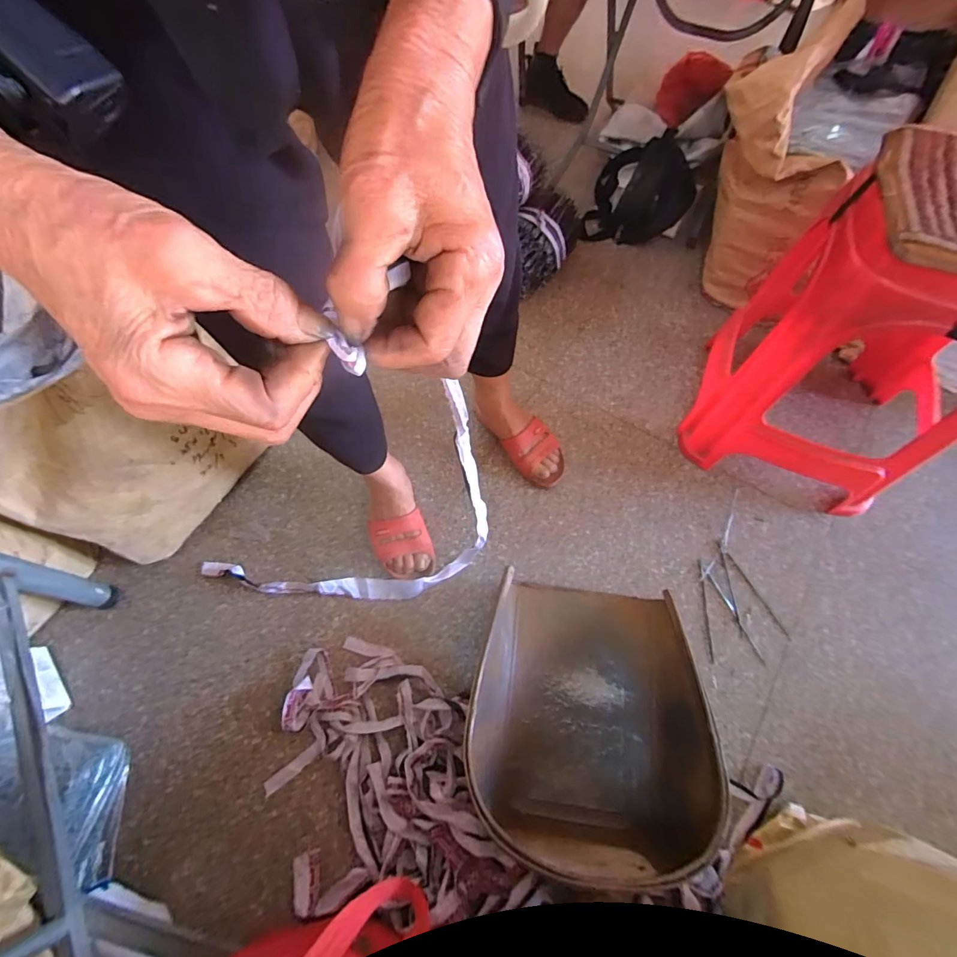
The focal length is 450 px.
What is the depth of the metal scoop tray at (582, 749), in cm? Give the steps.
Opposite edges: (596, 591), (596, 891)
Physical span ≈ 44.1 cm
Apparent span = 891 − 591 = 300 px
Depth = focal length × physical span / apparent span = 450 × 44.1 / 300 = 66.2 cm
